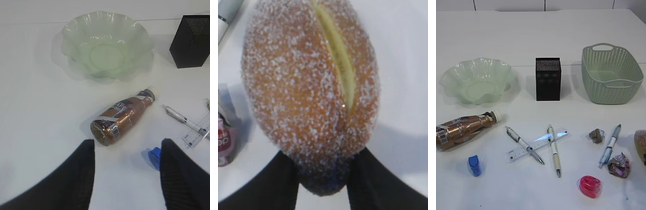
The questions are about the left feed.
**Question:** To line the tool tip up with the blue pencil sharpener at <154, 156>, do you move up or down in the image?
**Answer:** down

**Question:** Please say distance from gripper finger tip until the coffee bottle at <122, 116>. Report lengths in cm. Roughly is fine. Just the number.
**Answer:** 28

**Question:** On which side, left or right, of the fingers is the blue pencil sharpener at <154, 156>?
**Answer:** right

**Question:** How far is the blue pencil sharpener at <154, 156> in front of your fingers, counting only the direction they point, in cm? Roughly is fine. Just the number.
**Answer:** 23

